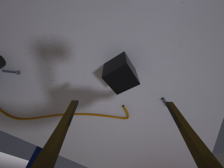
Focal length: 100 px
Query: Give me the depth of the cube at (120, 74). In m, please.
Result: It's 0.145 meters away.
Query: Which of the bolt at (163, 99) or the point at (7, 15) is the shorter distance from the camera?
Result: That would be the point at (7, 15).
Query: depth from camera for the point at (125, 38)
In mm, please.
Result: About 155 millimeters from the camera.
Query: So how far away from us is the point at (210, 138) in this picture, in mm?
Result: Around 367 millimeters.
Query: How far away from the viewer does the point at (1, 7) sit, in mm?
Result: 133 millimeters, roughly.
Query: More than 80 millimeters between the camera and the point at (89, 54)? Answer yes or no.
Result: yes
